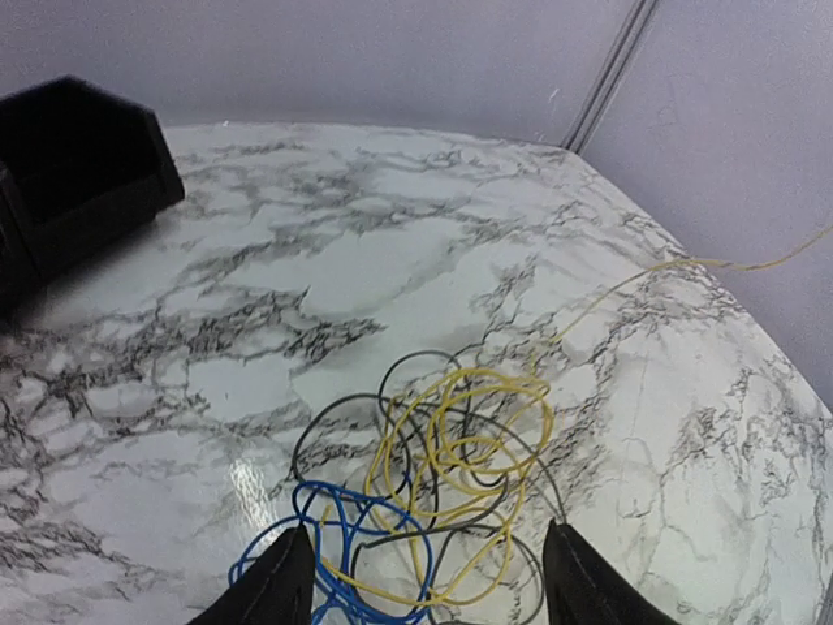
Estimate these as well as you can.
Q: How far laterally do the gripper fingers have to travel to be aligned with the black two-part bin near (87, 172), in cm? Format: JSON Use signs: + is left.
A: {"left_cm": 29}
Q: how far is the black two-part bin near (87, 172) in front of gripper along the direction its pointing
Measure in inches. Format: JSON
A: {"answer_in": 10}
